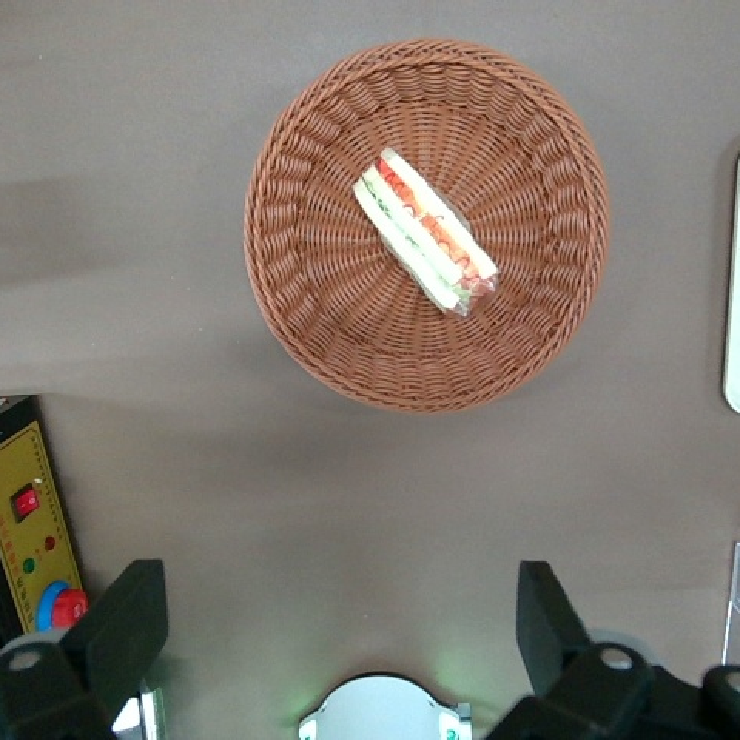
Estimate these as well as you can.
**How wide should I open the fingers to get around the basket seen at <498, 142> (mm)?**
Approximately 289 mm.

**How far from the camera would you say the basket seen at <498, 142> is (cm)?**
Approximately 49.7 cm.

